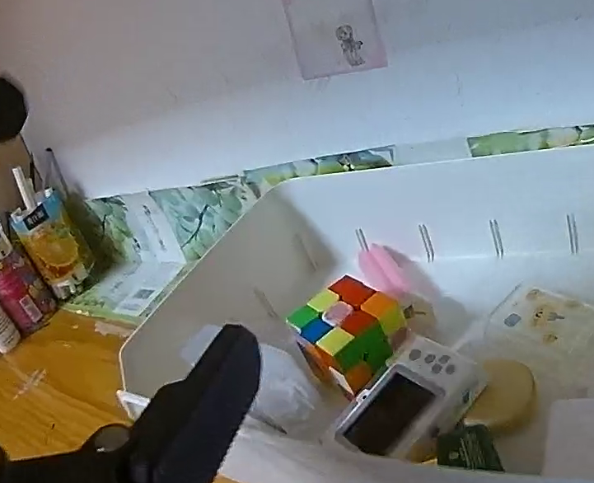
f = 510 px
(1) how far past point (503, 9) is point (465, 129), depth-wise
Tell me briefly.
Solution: It's 6.2 cm farther away.
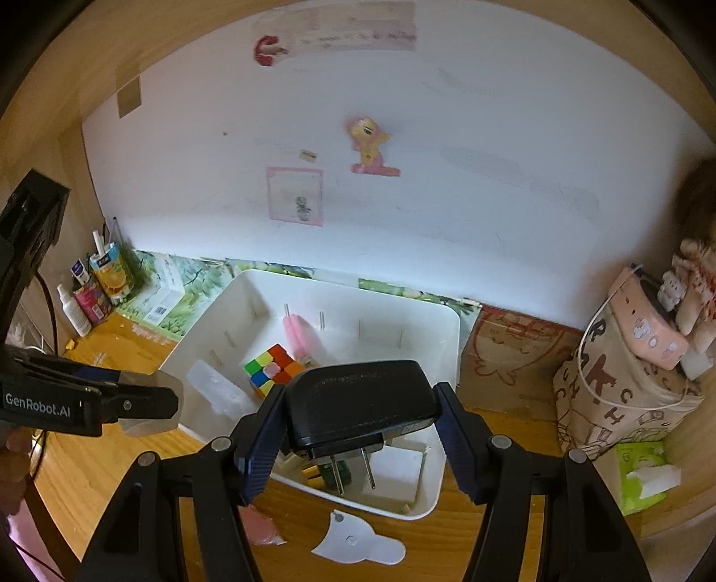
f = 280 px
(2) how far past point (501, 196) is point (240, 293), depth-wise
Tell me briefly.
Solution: It's 15.5 cm farther away.
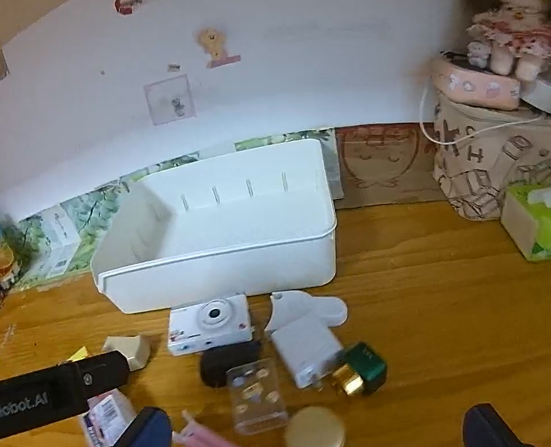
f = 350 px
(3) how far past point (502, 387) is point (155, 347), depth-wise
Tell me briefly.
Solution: It's 13.5 cm farther away.
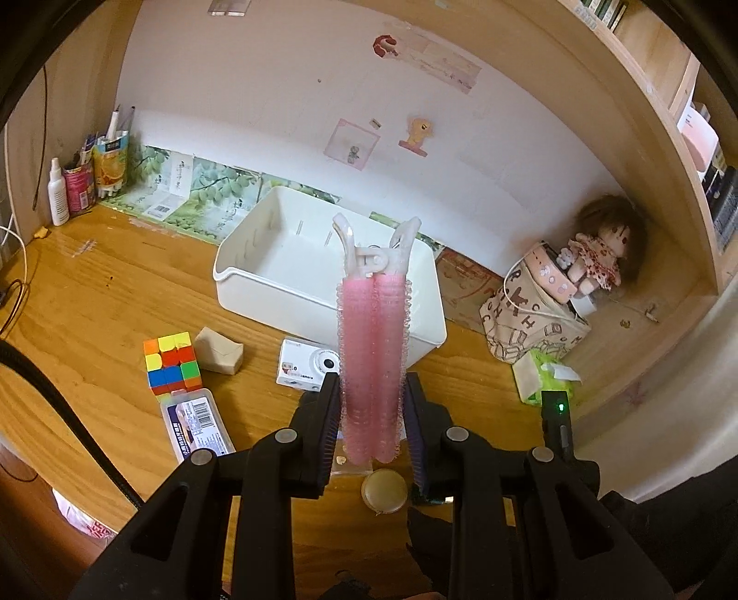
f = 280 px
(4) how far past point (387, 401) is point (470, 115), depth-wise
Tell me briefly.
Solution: It's 25.2 cm farther away.
